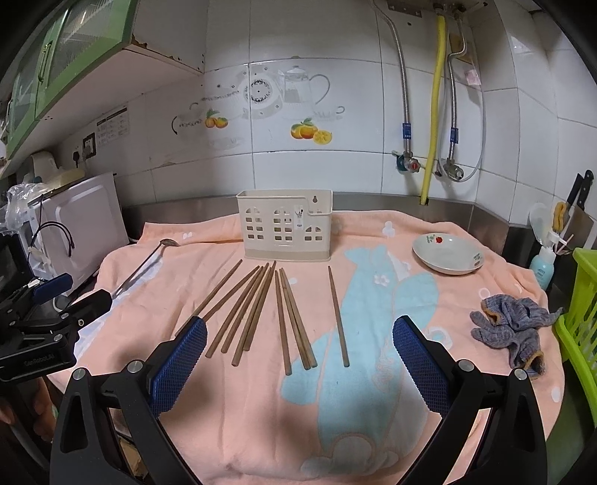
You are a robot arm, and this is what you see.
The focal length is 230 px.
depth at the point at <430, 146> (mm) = 467
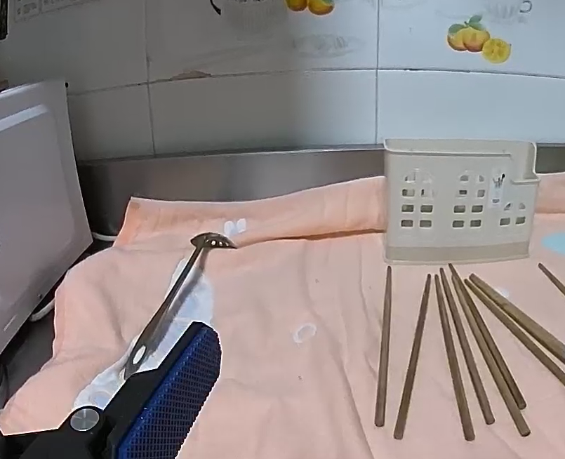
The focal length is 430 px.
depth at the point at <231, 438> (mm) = 297
